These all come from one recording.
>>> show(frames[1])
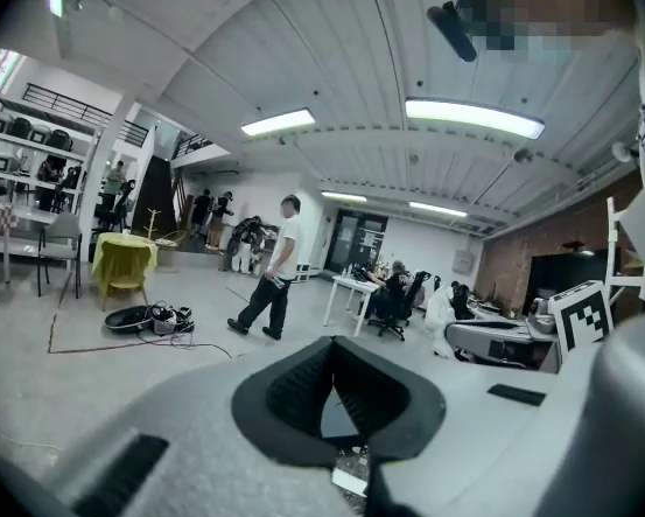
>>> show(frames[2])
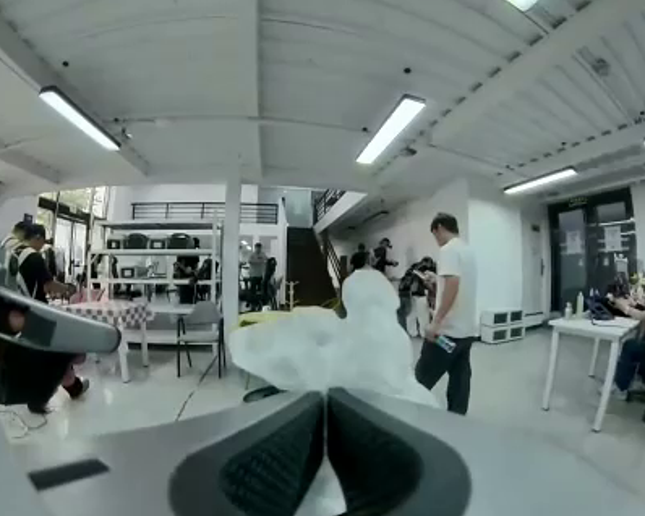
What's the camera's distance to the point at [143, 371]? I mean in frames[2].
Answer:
2.28 metres
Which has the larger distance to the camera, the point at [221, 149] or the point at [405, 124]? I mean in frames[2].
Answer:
The point at [221, 149]
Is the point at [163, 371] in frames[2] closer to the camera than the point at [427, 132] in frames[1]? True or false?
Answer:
False
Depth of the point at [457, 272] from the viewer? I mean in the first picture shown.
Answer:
4.33 metres
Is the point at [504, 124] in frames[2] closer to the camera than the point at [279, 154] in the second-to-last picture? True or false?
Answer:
True
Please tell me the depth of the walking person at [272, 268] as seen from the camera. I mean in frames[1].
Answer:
1.57 metres
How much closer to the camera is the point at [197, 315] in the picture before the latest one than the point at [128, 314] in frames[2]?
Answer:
0.35 metres
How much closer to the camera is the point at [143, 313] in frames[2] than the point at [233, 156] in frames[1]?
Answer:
1.33 metres
